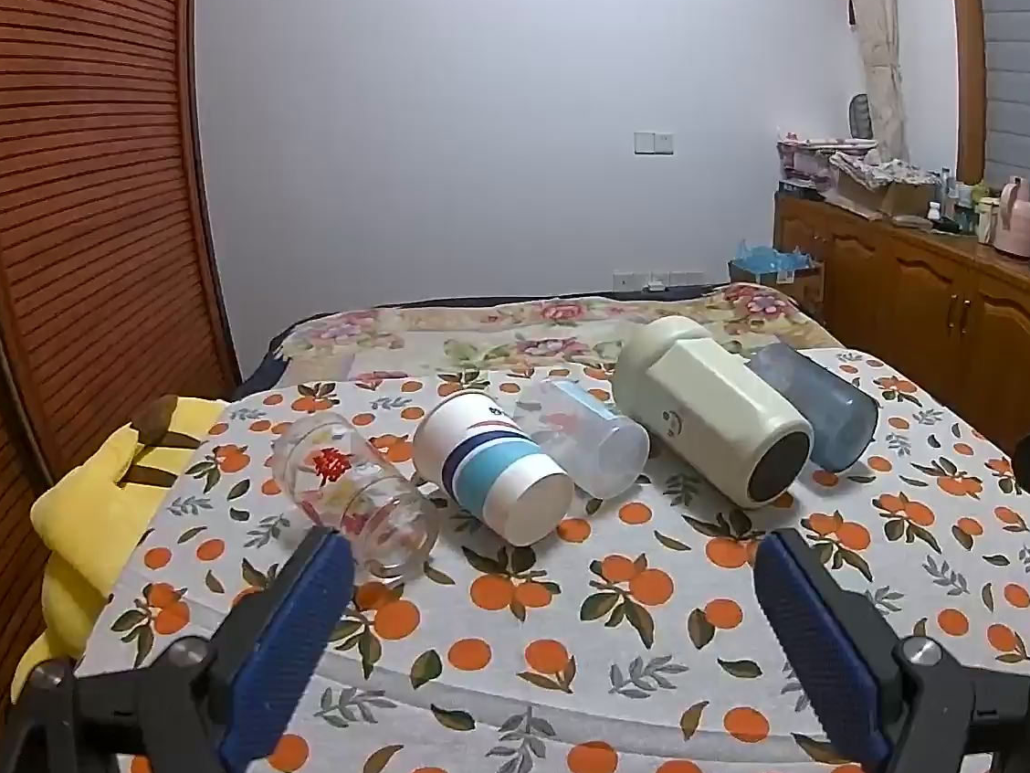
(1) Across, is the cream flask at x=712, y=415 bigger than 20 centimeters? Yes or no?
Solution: No
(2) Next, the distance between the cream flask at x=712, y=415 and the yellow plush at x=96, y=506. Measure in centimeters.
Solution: The distance is about 57.1 centimeters.
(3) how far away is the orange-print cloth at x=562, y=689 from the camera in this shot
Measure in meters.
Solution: The depth is 0.228 meters.
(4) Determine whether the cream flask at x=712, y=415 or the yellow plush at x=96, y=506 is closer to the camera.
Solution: It's the cream flask.
